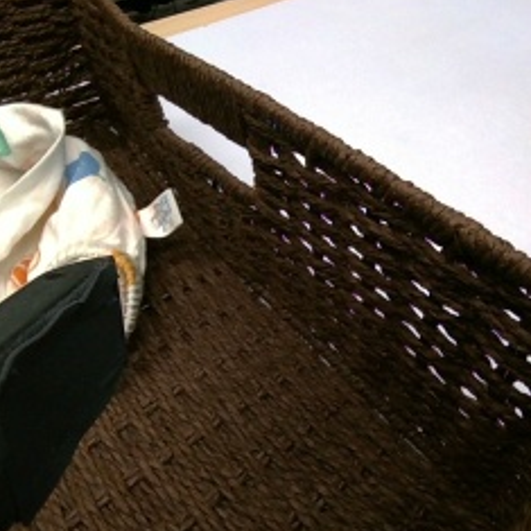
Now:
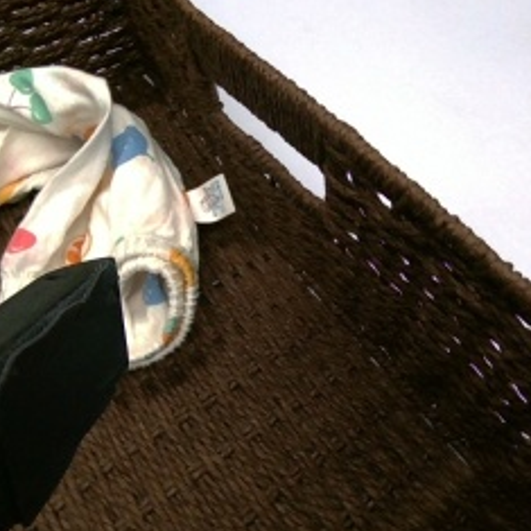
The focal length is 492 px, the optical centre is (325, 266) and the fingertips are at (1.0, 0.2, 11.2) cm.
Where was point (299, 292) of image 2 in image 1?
[249, 301]
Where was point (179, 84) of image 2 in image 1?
[133, 117]
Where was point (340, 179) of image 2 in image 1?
[262, 150]
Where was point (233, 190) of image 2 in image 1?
[181, 204]
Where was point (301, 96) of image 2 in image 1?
[220, 74]
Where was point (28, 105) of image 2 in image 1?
out of view
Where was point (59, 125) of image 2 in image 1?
[17, 157]
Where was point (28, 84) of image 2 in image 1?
out of view
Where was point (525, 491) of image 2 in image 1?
[479, 465]
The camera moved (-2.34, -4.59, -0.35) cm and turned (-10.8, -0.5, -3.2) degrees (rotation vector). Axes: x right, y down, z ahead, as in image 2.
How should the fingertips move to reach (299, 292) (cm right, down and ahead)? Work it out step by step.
In image 1: (249, 301)
Lens distortion: small
With the camera's turn undone = (249, 301) rotated by (10.8, 0.5, 3.2) degrees = (254, 204)
Disparity in y = 204 - 292 = -88 px
Pixels from centre = 204 - 266 = -62 px
Depth = (focal length * move down - pixels from centre * move ahead) / disparity = (492 * (-4.59) - (-62) * (-0.35)) / (-88) = (-2258.28 - 21.7) / (-88) = -2279.98 / (-88) = 25.9 cm
Right of the camera = (x - centre x) * depth / focal length = (299 - 325) * 25.9 / 492 = -1.4 cm
Down from the camera = (y - centre y) * depth / focal length = (292 - 266) * 25.9 / 492 = 1.4 cm
From the fingertips = (right, down, depth) - fingertips = (-1.4, 1.4, 25.9) - (1.0, 0.2, 11.2) = (-2.4, 1.2, 14.7) cm
Between the fingers? no
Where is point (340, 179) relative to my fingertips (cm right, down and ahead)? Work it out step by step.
In image 1: (262, 150)
Lens distortion: small
With the camera's turn undone = (262, 150) rotated by (10.8, 0.5, 3.2) degrees = (272, 43)
Disparity in y = 43 - 179 = -136 px
Pixels from centre = 43 - 266 = -223 px
Depth = (focal length * move down - pixels from centre * move ahead) / disparity = (492 * (-4.59) - (-223) * (-0.35)) / (-136) = (-2258.28 - 78.05) / (-136) = -2336.33 / (-136) = 17.2 cm
Right of the camera = (x - centre x) * depth / focal length = (340 - 325) * 17.2 / 492 = 0.5 cm
Down from the camera = (y - centre y) * depth / focal length = (179 - 266) * 17.2 / 492 = -3.0 cm
From the fingertips = (right, down, depth) - fingertips = (0.5, -3.0, 17.2) - (1.0, 0.2, 11.2) = (-0.5, -3.2, 6.0) cm
Between the fingers? no
